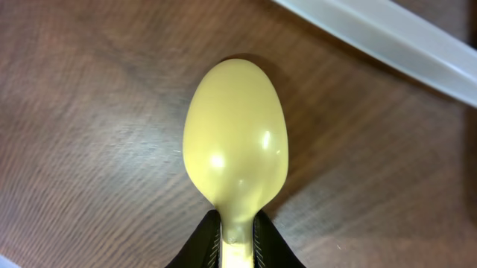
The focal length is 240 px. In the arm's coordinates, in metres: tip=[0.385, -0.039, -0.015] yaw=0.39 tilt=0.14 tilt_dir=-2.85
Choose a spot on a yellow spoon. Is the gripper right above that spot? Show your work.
Yellow spoon: at (235, 142)
Going straight down, the gripper lands at: (235, 221)
Offset right in the image ≈ 0.001 m
Offset up in the image ≈ 0.039 m
Image right, in the arm's axes = (cos(yaw), sin(yaw)) = (cos(0.39), sin(0.39)) = (0.925, 0.380)
Image up, in the arm's axes = (-sin(yaw), cos(yaw)) = (-0.380, 0.925)
Move = offset right · image right + offset up · image up = 0.001 · (0.925, 0.380) + 0.039 · (-0.380, 0.925) = (-0.014, 0.036) m
Goal = tip + move = (0.385, -0.039) + (-0.014, 0.036) = (0.371, -0.003) m
Distance to move = √((-0.014)² + 0.036²) = 0.039 m
Lined up (within 0.02 m)? 0.039 ≥ 0.02, so no
